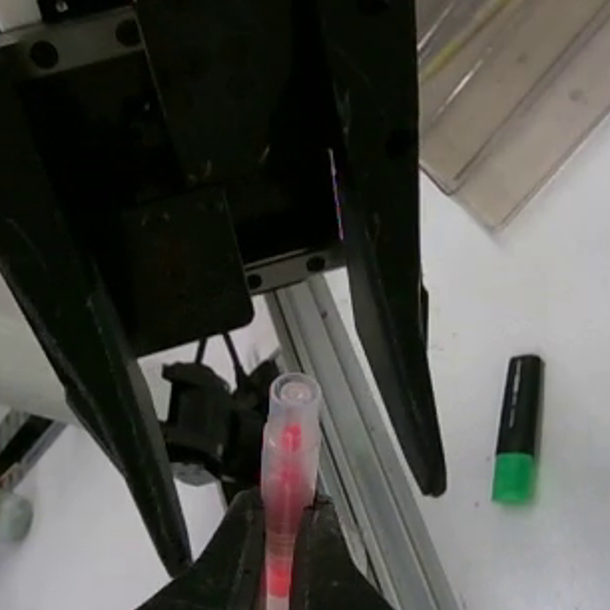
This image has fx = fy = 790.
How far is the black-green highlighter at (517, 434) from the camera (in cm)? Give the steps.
True size ≈ 10.3 cm
Opposite edges: (512, 504), (524, 357)
Size in pixels = sqrt((524 - 512)^2 + (504 - 357)^2) = 147 px
Distance from the camera = focal length * true size / size in pixels = 790 * 10.3 / 147 = 55.4 cm
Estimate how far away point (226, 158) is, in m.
0.198
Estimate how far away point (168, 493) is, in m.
0.180
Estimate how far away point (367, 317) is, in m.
0.197
